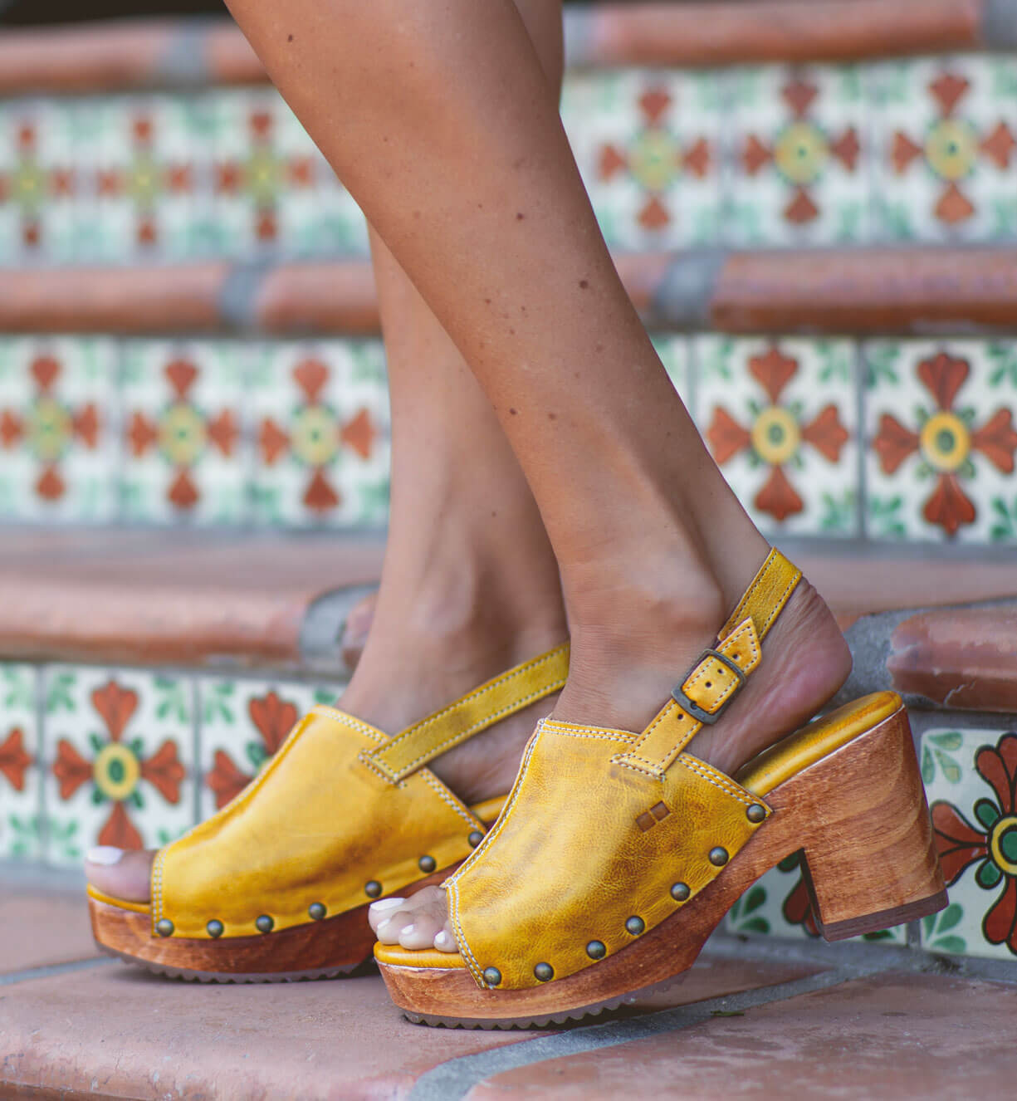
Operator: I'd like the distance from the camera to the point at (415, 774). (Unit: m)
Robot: It's about 1.047 m away.
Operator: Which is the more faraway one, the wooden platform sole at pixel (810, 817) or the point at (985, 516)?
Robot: The point at (985, 516).
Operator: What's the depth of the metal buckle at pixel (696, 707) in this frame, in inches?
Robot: It's 37.6 in away.
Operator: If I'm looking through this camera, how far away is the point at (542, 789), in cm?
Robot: I'd estimate 95.5 cm.
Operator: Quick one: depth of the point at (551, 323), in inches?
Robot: Depth: 36.9 in.
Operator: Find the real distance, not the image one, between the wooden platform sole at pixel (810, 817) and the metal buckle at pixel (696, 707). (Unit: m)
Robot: I get 0.067 m.
